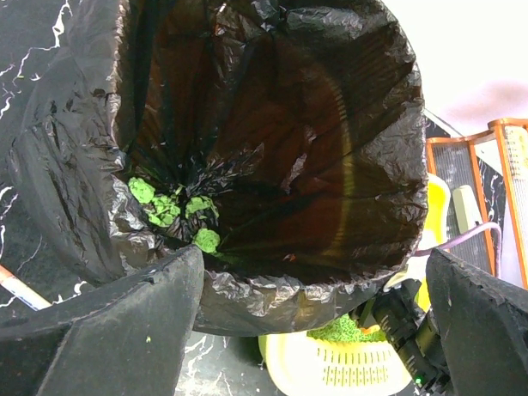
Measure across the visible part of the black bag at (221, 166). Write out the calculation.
Actual size ≈ 28.4 cm
Endpoints: (9, 166), (424, 166)
Size in the image = 424 − 9 = 415 px
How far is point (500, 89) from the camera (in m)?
0.748
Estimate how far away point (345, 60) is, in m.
0.360
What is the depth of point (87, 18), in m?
0.196
